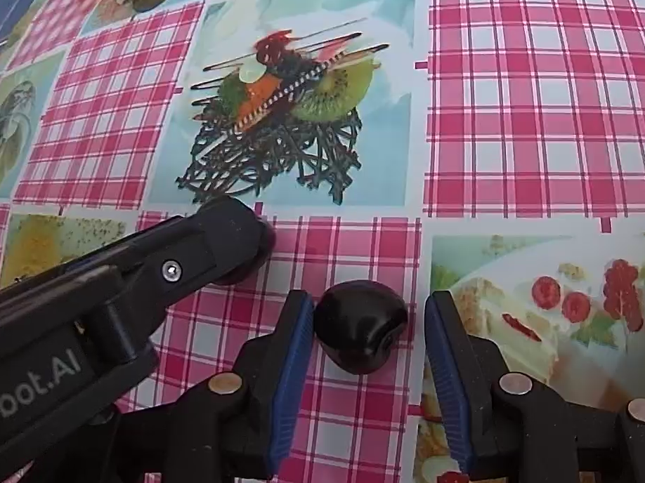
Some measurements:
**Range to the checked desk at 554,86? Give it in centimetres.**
14.8 cm

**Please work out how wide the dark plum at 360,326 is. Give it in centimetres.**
2.5 cm

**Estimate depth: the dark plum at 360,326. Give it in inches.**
4.4 in

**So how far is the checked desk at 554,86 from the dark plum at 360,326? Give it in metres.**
0.110 m

